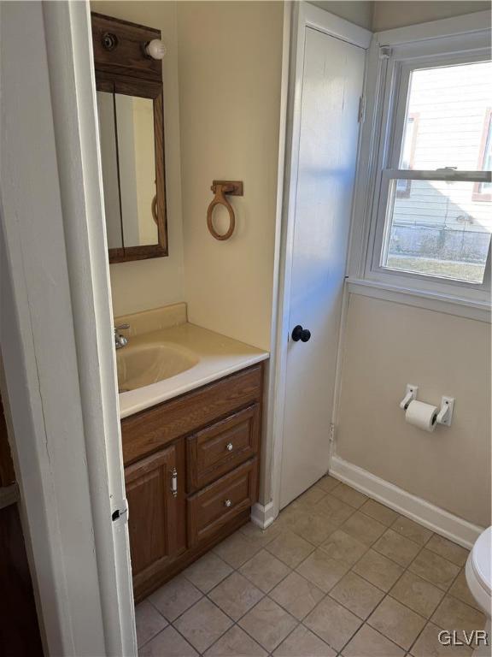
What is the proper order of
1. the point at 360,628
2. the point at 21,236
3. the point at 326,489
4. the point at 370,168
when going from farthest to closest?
the point at 326,489, the point at 370,168, the point at 360,628, the point at 21,236

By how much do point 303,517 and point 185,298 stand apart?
116 cm

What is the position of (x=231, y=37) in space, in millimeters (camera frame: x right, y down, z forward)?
(-50, -1023, 1609)

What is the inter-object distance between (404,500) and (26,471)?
1.97 meters

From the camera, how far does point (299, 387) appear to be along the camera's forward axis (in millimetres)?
2031

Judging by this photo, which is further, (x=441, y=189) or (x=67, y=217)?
(x=441, y=189)

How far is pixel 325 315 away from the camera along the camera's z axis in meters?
2.06

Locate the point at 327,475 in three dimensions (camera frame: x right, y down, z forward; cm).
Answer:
(43, 78, 244)

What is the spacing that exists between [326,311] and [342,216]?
1.39ft

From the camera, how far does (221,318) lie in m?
1.97

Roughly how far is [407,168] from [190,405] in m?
1.31

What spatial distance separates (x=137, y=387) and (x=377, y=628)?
4.05 feet

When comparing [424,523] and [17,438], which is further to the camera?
[424,523]

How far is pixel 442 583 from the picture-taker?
1.82 meters

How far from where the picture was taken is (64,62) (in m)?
0.50

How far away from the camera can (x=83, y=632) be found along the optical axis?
74cm

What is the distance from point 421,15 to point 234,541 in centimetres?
222

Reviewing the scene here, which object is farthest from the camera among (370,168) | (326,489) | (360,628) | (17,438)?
(326,489)

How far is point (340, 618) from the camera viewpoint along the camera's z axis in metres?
1.67

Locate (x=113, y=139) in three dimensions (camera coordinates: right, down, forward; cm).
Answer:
(-49, -69, 167)

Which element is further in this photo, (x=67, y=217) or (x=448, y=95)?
(x=448, y=95)

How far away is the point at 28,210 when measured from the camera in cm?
51

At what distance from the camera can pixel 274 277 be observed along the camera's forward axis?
68.2 inches
